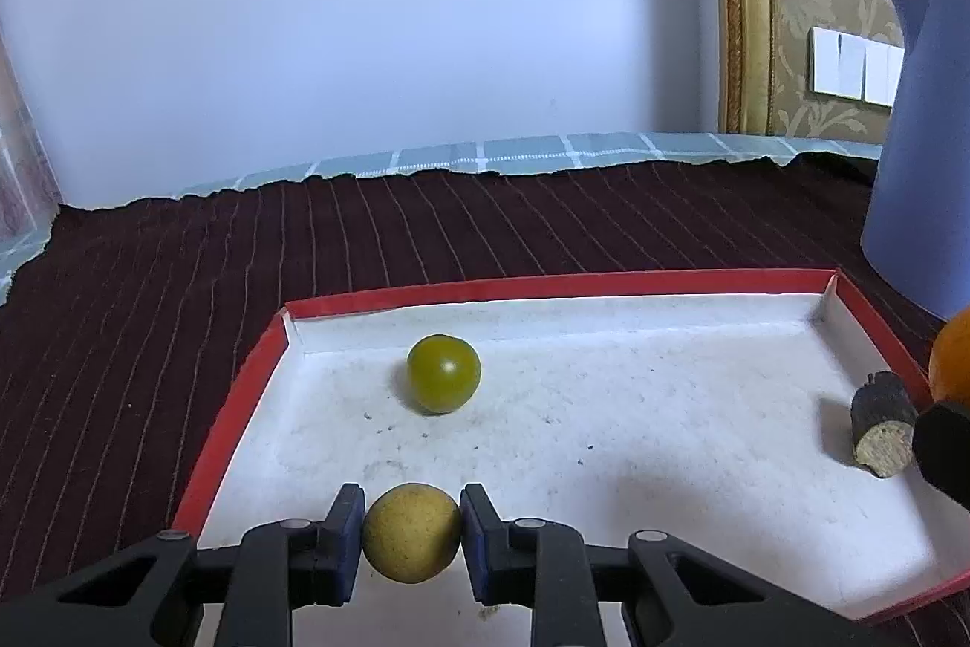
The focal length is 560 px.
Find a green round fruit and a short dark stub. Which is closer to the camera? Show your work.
Green round fruit: pixel (443, 374), depth: about 23.9 cm
Short dark stub: pixel (883, 424), depth: about 16.4 cm
Comparison: 16.4 < 23.9
Answer: short dark stub
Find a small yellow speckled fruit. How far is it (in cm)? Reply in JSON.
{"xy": [411, 533], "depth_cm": 12.5}
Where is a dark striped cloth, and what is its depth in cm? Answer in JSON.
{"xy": [120, 331], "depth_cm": 36.2}
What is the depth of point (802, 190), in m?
0.380
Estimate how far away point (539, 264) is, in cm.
34.3
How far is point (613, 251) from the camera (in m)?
0.344
